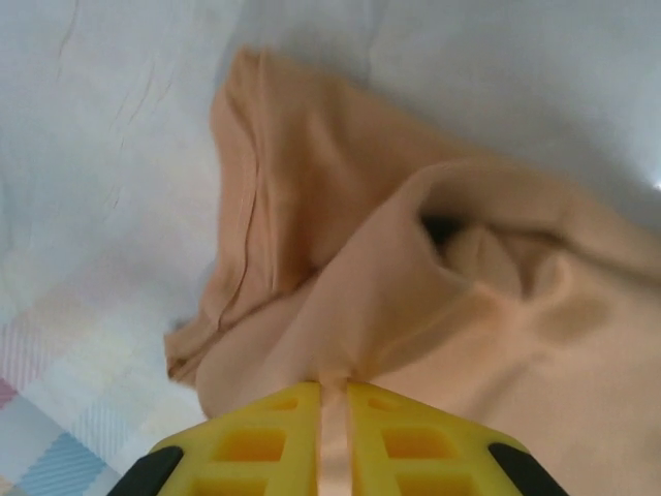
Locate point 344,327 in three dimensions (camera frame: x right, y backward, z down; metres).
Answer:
(0.005, -0.101, 0.019)

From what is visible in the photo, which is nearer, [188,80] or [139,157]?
[188,80]

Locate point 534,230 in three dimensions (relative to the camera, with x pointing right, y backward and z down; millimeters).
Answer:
(49, -95, -4)

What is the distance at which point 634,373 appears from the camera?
0.102 m

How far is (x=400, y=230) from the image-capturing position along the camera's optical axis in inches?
3.77

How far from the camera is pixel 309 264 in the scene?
0.141m

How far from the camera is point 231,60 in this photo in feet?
0.384

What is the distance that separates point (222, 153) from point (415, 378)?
0.094m

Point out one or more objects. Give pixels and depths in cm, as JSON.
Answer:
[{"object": "shirt", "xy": [413, 279], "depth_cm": 9.4}]

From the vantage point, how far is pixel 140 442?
1.426 ft

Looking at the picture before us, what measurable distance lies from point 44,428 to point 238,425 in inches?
27.24

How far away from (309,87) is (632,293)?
91mm

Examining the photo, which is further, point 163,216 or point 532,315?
point 163,216

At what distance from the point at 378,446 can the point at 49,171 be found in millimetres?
200

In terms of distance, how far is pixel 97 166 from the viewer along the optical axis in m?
0.173

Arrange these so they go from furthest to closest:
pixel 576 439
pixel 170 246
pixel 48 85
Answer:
pixel 170 246
pixel 48 85
pixel 576 439

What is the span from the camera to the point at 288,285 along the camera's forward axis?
5.83 inches

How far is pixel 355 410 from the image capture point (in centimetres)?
7.5
